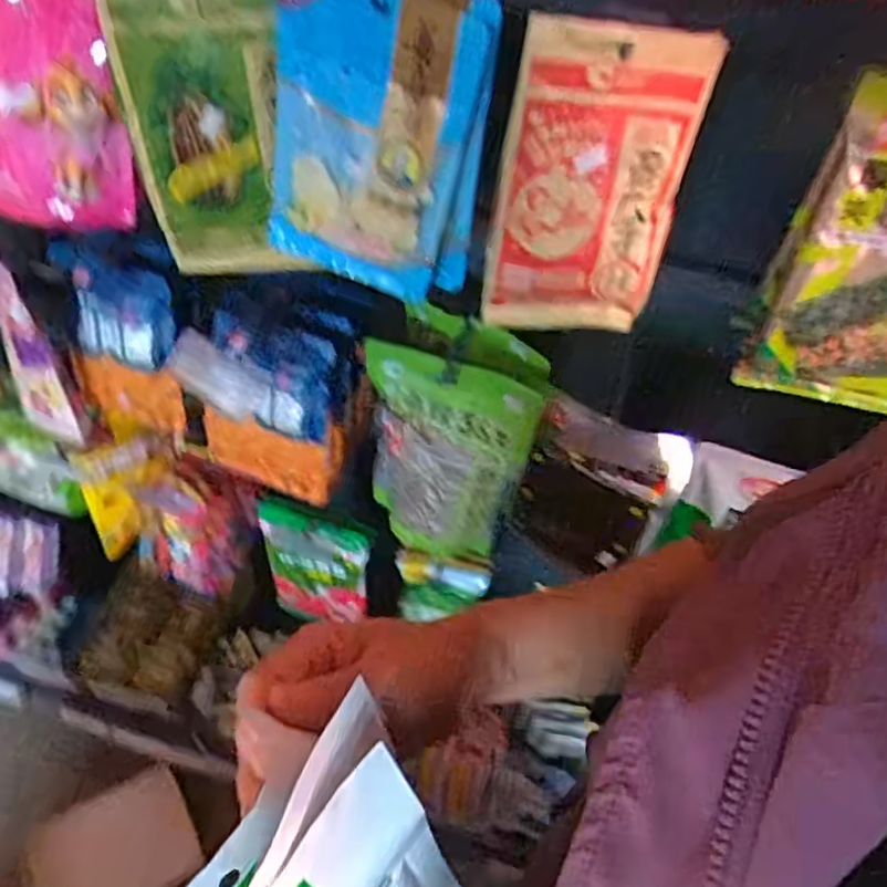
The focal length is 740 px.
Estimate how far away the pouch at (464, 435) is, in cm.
77.8
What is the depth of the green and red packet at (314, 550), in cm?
98.8
